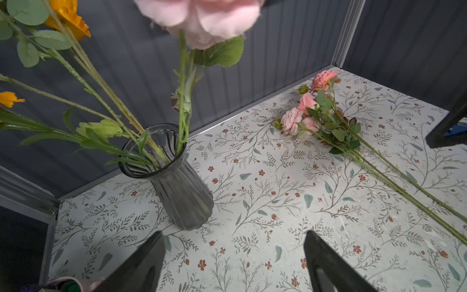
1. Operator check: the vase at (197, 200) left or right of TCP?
Should be left.
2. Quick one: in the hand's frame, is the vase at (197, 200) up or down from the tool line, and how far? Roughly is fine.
Go 13 centimetres down.
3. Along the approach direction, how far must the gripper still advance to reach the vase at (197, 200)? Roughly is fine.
16 centimetres along the approach axis.
